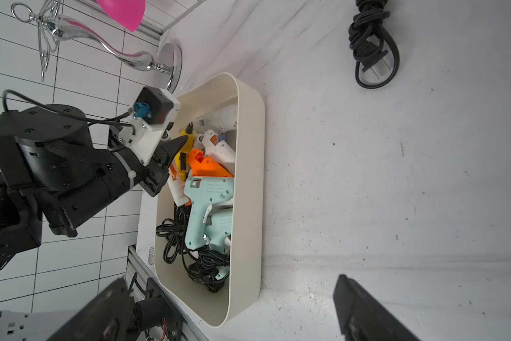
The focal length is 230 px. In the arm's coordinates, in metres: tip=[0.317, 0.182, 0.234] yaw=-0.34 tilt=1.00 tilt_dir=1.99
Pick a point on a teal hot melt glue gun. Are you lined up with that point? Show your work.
Teal hot melt glue gun: at (208, 191)
Where the gripper would land, going straight down: (385, 243)
Error right in the image ≈ -0.207 m
Error up in the image ≈ 0.057 m
Image right, in the arm's axes = (cos(yaw), sin(yaw)) = (cos(-0.34), sin(-0.34)) = (0.943, -0.333)
Image up, in the arm's axes = (-sin(yaw), cos(yaw)) = (0.333, 0.943)
Move = error right × image right + error up × image up = -0.207 × (0.943, -0.333) + 0.057 × (0.333, 0.943) = (-0.176, 0.123) m
Goal = tip + move = (0.317, 0.182) + (-0.176, 0.123) = (0.141, 0.305) m
Length of the move = √((-0.176)² + 0.123²) = 0.215 m
Lined up (within 0.02 m)? 0.215 ≥ 0.02, so no
